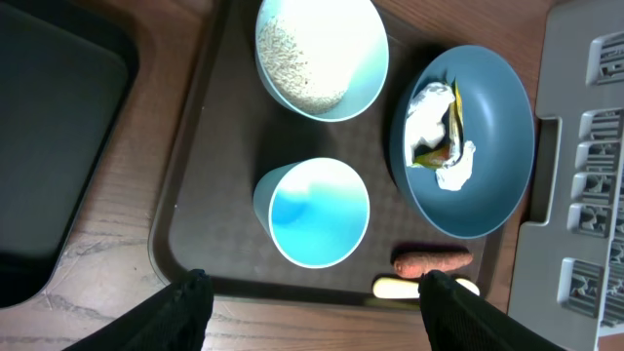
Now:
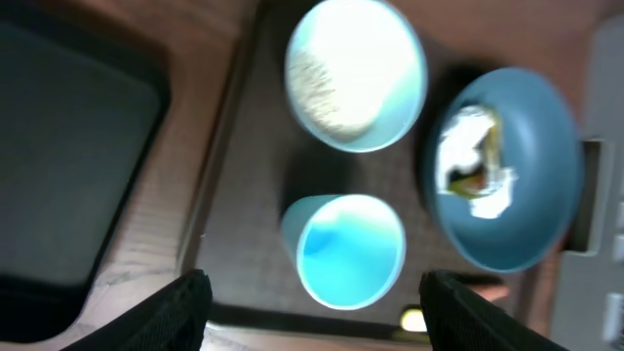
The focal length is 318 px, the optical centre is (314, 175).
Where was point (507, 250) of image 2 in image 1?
[470, 219]
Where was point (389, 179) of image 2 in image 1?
[359, 152]
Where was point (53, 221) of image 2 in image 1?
[16, 191]
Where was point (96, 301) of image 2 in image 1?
[66, 272]
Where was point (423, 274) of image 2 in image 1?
[393, 244]
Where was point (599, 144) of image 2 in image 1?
[556, 122]
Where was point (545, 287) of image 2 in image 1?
[506, 255]
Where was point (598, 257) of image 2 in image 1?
[552, 226]
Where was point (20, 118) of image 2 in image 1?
out of view
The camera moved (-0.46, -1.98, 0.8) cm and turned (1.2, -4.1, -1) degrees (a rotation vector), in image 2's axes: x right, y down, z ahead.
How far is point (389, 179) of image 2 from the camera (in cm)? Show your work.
Same point in image 1: (359, 152)
Lens distortion: small
With the camera's turn undone = (359, 152) rotated by (-1.2, 4.1, 1) degrees = (383, 159)
Disparity in y = 159 - 179 = -20 px
Pixels from centre = 159 - 175 = -16 px
Depth = (focal length * move down - pixels from centre * move ahead) / disparity = (318 * (-1.98) - (-16) * 0.8) / (-20) = (-629.64 - (-12.8)) / (-20) = -616.84 / (-20) = 30.8 cm
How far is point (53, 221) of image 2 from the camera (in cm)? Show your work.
Same point in image 1: (16, 191)
Lens distortion: small
With the camera's turn undone = (16, 191) rotated by (-1.2, 4.1, 1) degrees = (56, 192)
Disparity in y = 192 - 221 = -29 px
Pixels from centre = 192 - 175 = 17 px
Depth = (focal length * move down - pixels from centre * move ahead) / disparity = (318 * (-1.98) - 17 * 0.8) / (-29) = (-629.64 - 13.6) / (-29) = -643.24 / (-29) = 22.2 cm
